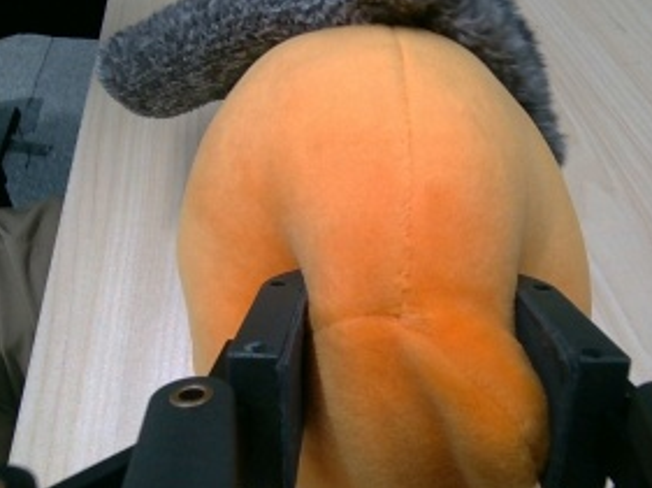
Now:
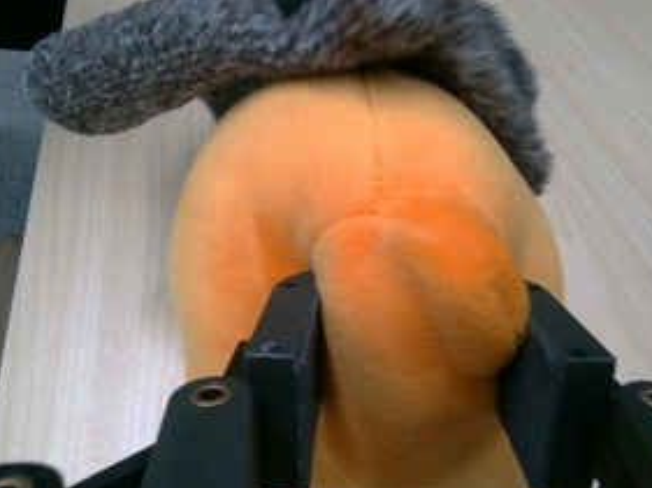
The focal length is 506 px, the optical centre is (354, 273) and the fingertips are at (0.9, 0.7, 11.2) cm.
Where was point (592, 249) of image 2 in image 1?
[634, 203]
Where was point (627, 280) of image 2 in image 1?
out of view
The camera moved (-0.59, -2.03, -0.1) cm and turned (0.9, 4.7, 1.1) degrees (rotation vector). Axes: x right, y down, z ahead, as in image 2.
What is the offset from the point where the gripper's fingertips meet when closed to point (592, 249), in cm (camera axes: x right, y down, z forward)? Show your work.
Same point in image 1: (634, 203)
Lens distortion: small
With the camera's turn undone = (634, 203) rotated by (-0.9, -4.7, -1.1) degrees = (580, 209)
Shift in y = 209 − 249 = -40 px
Pixels from centre = 209 − 273 = -64 px
Depth = (focal length × move down − pixels from centre × move ahead) / shift = (506 × (-2.03) − (-64) × (-0.1)) / (-40) = (-1027.18 − 6.4) / (-40) = -1033.58 / (-40) = 25.8 cm
Right of the camera = (x − centre x) × depth / focal length = (592 − 354) × 25.8 / 506 = 12.1 cm
Down from the camera = (y − centre y) × depth / focal length = (249 − 273) × 25.8 / 506 = -1.2 cm
Offset = (right, down, depth) − fingertips = (12.1, -1.2, 25.8) − (0.9, 0.7, 11.2) = (11.2, -1.9, 14.6) cm
Is that point where the fingertips would close? no
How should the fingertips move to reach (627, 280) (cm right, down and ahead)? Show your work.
Same point in image 1: out of view, so can't triangulate
Estimated depth ≈ 24.3 cm
Right of the camera = (x − centre x) × depth / focal length = (627 − 354) × 24.3 / 506 = 13.1 cm
Down from the camera = (y − centre y) × depth / focal length = (280 − 273) × 24.3 / 506 = 0.3 cm
Offset = (right, down, depth) − fingertips = (13.1, 0.3, 24.3) − (0.9, 0.7, 11.2) = (12.2, -0.4, 13.1) cm
Is that point where the fingertips would close? no
